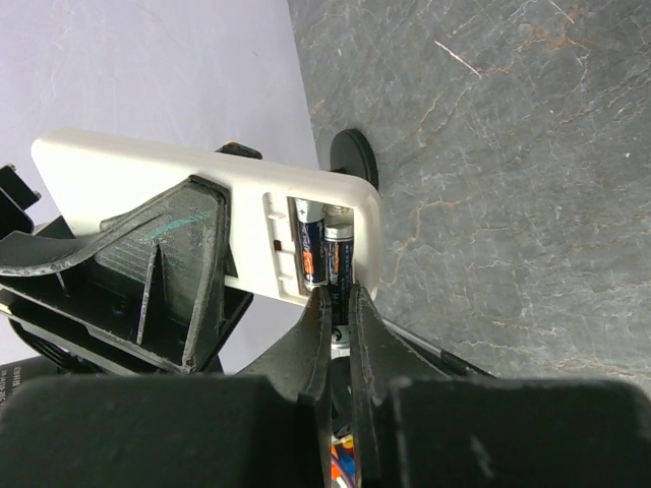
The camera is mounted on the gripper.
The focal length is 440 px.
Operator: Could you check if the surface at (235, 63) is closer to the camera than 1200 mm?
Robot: Yep.
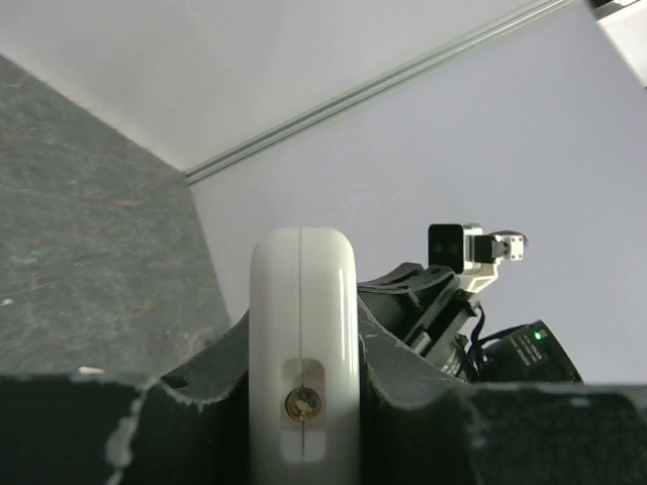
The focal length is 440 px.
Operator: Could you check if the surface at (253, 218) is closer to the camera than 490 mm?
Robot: Nope.
